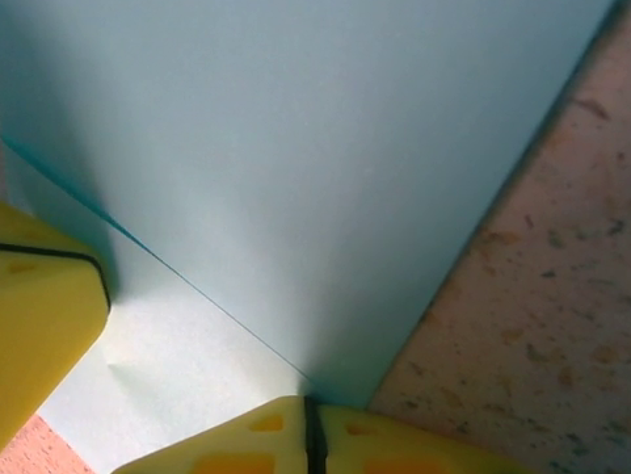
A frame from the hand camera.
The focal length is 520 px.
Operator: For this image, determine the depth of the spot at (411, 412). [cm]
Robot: approx. 8cm
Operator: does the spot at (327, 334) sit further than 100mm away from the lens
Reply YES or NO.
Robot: NO
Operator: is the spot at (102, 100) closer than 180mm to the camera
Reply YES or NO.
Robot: YES
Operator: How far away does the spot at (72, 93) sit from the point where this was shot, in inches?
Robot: approx. 4in
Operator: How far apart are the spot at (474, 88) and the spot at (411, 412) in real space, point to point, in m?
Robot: approx. 0.05m
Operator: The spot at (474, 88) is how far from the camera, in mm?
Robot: approx. 53mm
